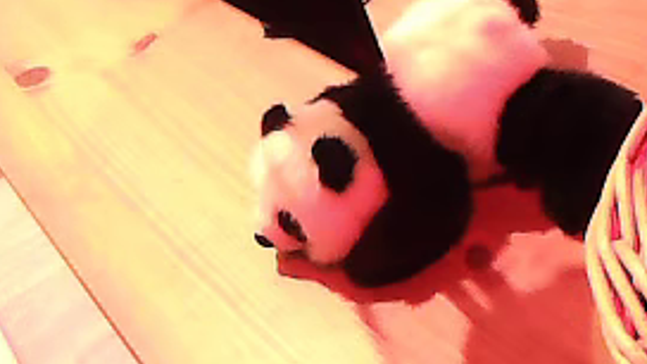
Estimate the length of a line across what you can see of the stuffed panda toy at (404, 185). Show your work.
Actual span ≈ 13.9 cm
Endpoints: (305, 258), (564, 69)
Span in the image = √((564 - 305)² + (258 - 69)²) = 321 px
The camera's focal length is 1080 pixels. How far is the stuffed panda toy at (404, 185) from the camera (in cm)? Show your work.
Distance = focal length × actual span / span in the image = 1080 × 13.9 / 321 = 46.8 cm
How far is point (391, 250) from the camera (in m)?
0.469
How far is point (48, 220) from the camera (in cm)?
61.3
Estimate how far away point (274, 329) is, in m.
0.483
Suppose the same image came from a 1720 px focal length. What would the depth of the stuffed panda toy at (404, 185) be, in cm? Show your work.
Distance = focal length × actual span / span in the image = 1720 × 13.9 / 321 = 74.5 cm
